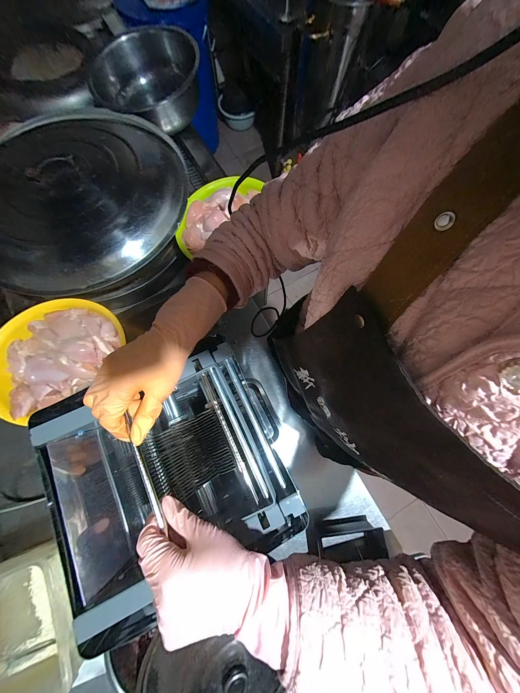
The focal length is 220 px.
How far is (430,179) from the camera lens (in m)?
0.138

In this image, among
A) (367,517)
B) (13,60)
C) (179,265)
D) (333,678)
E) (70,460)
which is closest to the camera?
(333,678)

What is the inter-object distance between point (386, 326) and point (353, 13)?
1.494 m

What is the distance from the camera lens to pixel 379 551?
49.8cm

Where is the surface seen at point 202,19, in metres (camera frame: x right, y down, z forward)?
(-0.345, -1.982, 1.342)

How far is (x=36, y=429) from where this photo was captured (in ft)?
0.931

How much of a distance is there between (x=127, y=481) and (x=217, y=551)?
1.012 feet

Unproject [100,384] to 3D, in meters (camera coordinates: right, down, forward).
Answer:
(-0.161, 0.038, 0.223)

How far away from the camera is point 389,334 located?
0.170 metres

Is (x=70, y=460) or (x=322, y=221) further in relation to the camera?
(x=70, y=460)

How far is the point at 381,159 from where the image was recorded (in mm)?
142

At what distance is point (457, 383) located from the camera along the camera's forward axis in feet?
0.415

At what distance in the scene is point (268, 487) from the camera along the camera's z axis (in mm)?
295

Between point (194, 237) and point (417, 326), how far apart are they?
0.621 metres

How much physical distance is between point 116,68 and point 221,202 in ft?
2.627

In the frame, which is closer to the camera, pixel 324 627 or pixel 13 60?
pixel 324 627

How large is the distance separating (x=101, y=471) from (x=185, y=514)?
0.276 meters

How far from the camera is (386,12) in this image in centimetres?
79.9

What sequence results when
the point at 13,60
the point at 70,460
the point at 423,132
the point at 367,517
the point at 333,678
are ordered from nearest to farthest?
the point at 423,132
the point at 333,678
the point at 70,460
the point at 367,517
the point at 13,60

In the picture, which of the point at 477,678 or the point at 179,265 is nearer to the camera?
the point at 477,678

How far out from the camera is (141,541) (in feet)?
0.678

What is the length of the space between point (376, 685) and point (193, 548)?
0.557 feet

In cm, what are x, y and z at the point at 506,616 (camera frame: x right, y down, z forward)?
(19.1, 20.9, 17.1)
